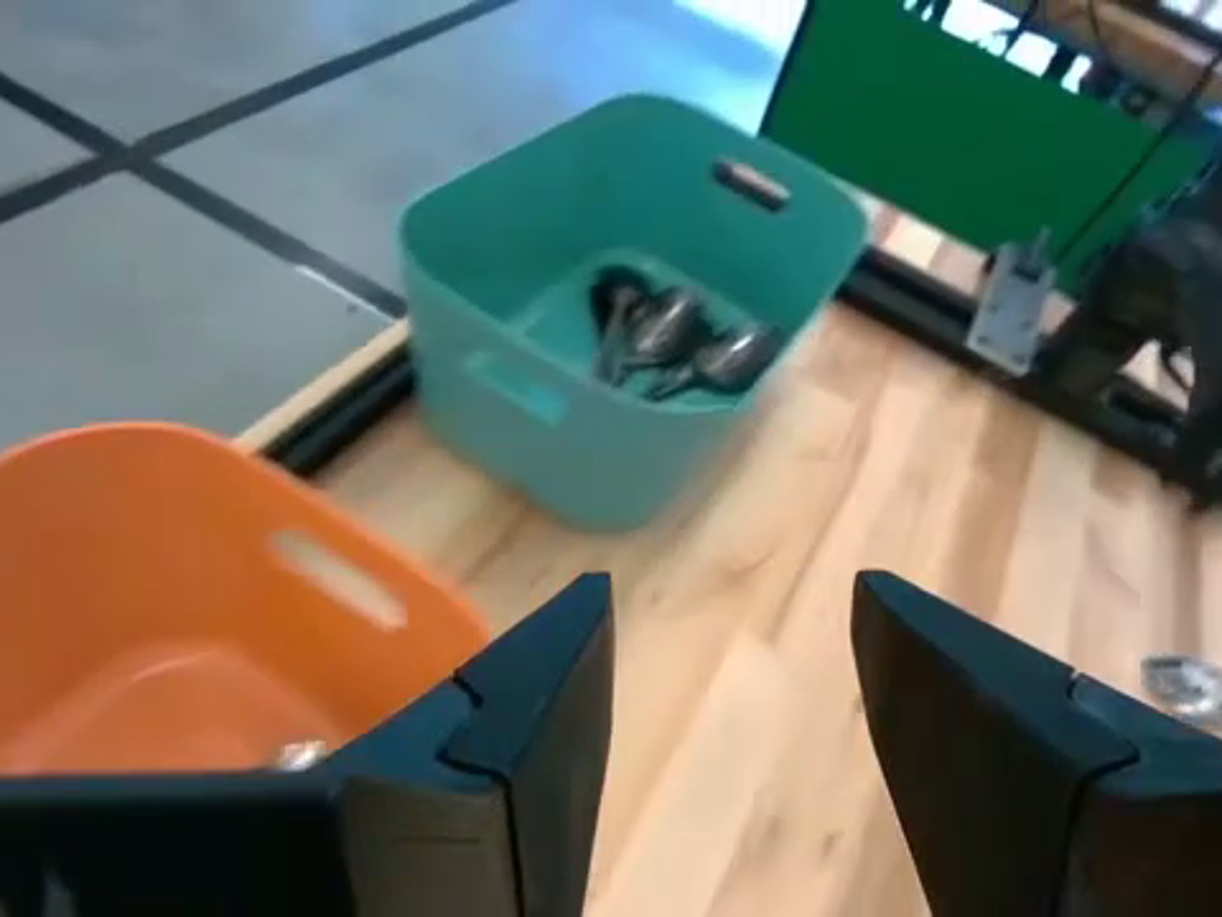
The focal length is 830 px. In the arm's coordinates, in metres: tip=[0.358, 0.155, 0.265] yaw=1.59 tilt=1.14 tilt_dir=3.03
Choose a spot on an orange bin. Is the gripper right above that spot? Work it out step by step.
Orange bin: at (123, 610)
Where the gripper would land: below the image
Gap right in the image ≈ -0.163 m
Gap up in the image ≈ 0.115 m
Image right, in the arm's axes = (cos(yaw), sin(yaw)) = (cos(1.59), sin(1.59)) = (-0.019, 1.000)
Image up, in the arm's axes = (-sin(yaw), cos(yaw)) = (-1.000, -0.019)
Move = gap right × image right + gap up × image up = -0.163 × (-0.019, 1.000) + 0.115 × (-1.000, -0.019) = (-0.112, -0.165) m
Target = tip + move = (0.358, 0.155) + (-0.112, -0.165) = (0.246, -0.010) m
Distance to move = √((-0.112)² + (-0.165)²) = 0.199 m
Lined up (within 0.02 m)? 0.199 ≥ 0.02, so no
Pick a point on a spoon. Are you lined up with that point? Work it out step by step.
Spoon: at (729, 365)
Where the gripper would land: below the image
Gap right in the image ≈ 0.095 m
Gap up in the image ≈ 0.347 m
Image right, in the arm's axes = (cos(yaw), sin(yaw)) = (cos(1.59), sin(1.59)) = (-0.019, 1.000)
Image up, in the arm's axes = (-sin(yaw), cos(yaw)) = (-1.000, -0.019)
Move = gap right × image right + gap up × image up = 0.095 × (-0.019, 1.000) + 0.347 × (-1.000, -0.019) = (-0.349, 0.088) m
Target = tip + move = (0.358, 0.155) + (-0.349, 0.088) = (0.009, 0.243) m
Distance to move = √((-0.349)² + 0.088²) = 0.360 m
Lined up (within 0.02 m)? 0.360 ≥ 0.02, so no
